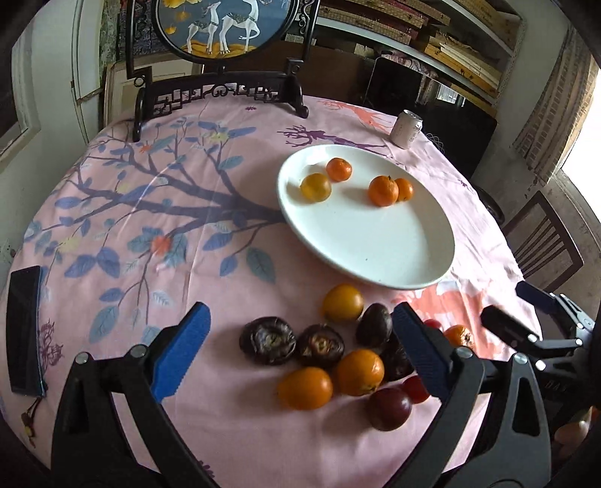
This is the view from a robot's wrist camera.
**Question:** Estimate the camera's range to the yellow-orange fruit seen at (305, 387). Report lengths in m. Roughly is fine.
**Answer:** 0.14 m

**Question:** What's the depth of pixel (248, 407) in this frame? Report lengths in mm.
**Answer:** 142 mm

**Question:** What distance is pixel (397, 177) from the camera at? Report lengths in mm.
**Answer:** 356 mm

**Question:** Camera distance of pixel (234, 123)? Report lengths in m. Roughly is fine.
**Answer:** 0.40 m

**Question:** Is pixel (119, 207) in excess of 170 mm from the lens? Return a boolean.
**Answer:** True

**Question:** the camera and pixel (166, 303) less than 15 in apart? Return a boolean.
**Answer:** True

